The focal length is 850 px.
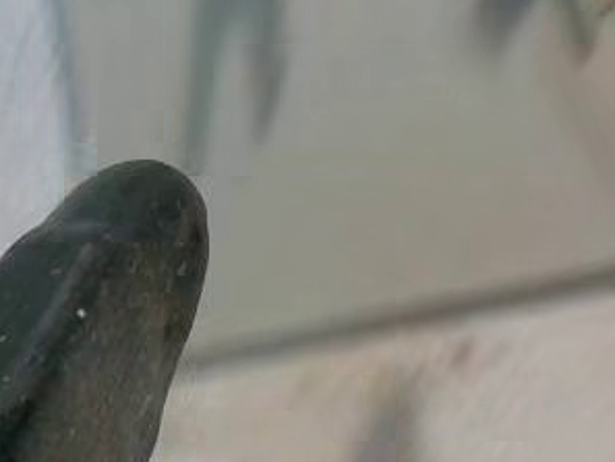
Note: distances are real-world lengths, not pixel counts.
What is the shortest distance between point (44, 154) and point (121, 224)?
106 millimetres

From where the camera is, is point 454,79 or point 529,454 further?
point 529,454

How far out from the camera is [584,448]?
0.882 ft

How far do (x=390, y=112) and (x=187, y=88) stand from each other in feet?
0.158

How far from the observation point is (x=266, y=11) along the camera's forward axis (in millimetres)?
180

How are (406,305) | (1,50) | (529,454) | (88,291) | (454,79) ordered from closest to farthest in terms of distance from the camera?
(88,291)
(1,50)
(454,79)
(406,305)
(529,454)

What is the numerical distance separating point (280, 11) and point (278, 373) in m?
0.093

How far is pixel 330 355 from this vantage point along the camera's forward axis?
0.225 meters

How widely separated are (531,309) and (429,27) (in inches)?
3.61

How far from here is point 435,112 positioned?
0.202m

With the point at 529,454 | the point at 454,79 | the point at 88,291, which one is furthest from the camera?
the point at 529,454

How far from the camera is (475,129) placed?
0.207 m

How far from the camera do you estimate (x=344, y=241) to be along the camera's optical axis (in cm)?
21.0

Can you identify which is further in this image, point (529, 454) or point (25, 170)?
point (529, 454)

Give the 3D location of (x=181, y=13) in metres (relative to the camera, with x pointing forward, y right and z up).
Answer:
(0.176, -0.026, 0.046)

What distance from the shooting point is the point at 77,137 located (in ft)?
0.597

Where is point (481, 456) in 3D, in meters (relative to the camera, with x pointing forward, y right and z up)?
(0.256, 0.052, -0.067)

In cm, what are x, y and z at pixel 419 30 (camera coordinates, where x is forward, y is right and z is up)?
(19.2, 2.6, 4.7)

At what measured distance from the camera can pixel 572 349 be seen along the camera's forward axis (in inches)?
9.86

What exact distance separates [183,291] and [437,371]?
15.3 centimetres

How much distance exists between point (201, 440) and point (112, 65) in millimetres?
99

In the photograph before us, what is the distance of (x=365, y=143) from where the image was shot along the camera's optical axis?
20.0 cm
